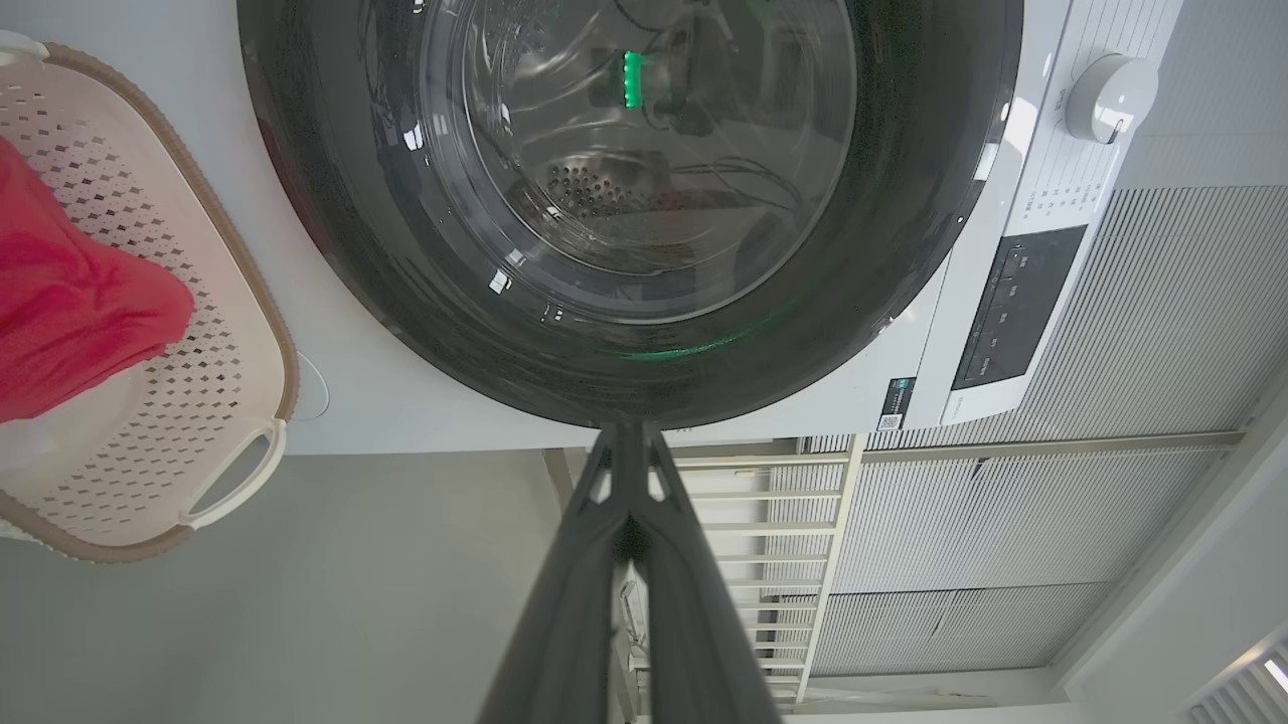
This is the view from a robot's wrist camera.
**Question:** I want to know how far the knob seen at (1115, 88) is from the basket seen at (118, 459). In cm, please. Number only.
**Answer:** 82.2

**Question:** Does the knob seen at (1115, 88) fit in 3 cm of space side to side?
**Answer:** No

